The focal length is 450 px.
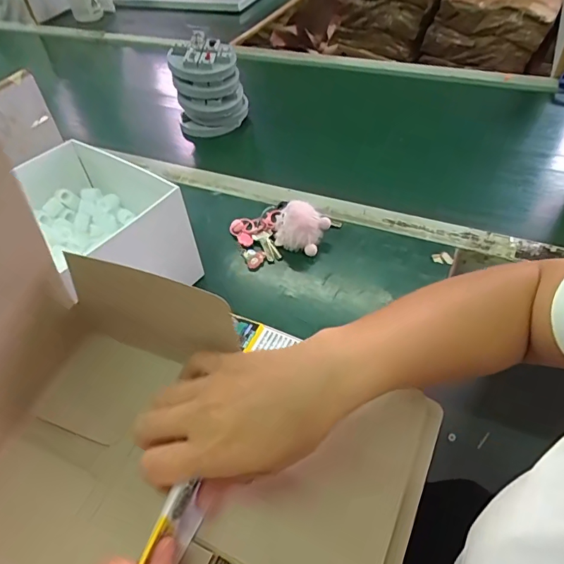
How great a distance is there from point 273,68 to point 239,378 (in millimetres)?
885

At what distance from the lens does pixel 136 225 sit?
0.452 meters

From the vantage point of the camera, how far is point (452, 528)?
0.458m

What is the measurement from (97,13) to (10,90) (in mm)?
769

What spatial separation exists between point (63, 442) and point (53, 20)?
125.4cm

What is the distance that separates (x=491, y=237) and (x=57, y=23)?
4.087 feet

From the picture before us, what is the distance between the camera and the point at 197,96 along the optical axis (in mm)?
702

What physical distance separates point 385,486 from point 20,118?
0.638m

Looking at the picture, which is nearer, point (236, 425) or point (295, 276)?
point (236, 425)

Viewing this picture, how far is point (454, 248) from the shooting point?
1.667ft

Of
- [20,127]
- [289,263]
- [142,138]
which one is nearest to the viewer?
[289,263]

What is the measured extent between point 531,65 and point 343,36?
855 mm

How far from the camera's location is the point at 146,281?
30.7 cm

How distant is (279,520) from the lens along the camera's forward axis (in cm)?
29.9

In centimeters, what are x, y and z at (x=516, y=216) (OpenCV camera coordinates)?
(28.0, -7.9, 53.8)

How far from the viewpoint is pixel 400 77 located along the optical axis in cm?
84.1

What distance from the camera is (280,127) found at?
1153 millimetres

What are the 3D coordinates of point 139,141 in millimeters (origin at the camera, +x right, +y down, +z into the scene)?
(-464, -459, 1473)

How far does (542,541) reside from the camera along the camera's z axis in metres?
0.193

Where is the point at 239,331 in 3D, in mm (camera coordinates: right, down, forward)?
(-38, 45, 405)

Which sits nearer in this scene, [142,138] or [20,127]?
[20,127]

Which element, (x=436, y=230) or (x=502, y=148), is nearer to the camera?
(x=436, y=230)

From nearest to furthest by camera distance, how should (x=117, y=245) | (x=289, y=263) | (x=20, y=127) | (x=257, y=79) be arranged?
(x=117, y=245) < (x=289, y=263) < (x=20, y=127) < (x=257, y=79)
